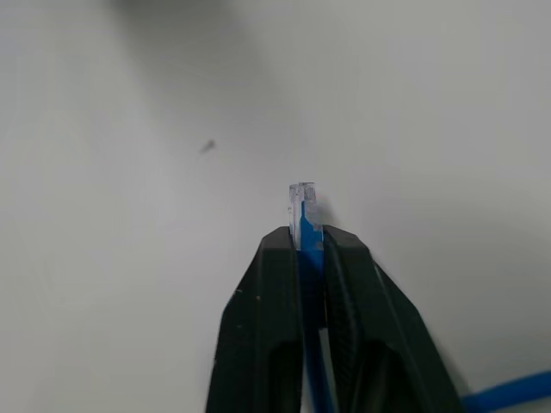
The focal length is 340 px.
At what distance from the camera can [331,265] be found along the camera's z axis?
0.257 feet

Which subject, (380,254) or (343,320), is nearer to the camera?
(343,320)

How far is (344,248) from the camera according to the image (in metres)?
0.08

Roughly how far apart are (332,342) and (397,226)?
1.84 inches

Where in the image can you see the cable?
[310, 249]

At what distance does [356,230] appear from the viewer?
109mm

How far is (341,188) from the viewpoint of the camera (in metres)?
0.12

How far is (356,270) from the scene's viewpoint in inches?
2.80

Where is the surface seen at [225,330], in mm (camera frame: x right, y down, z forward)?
(-9, 23, 63)

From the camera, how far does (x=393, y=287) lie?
0.07 m

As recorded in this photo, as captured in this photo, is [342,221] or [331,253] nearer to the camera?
[331,253]

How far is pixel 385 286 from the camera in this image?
7.0cm

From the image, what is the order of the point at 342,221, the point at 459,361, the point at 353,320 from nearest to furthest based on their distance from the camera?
1. the point at 353,320
2. the point at 459,361
3. the point at 342,221

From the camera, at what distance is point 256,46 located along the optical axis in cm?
14.6

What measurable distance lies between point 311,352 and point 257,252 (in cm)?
2.7

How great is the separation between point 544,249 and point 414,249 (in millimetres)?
36

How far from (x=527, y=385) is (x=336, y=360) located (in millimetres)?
48

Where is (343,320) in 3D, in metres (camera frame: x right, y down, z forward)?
(0.015, 0.023, 0.068)
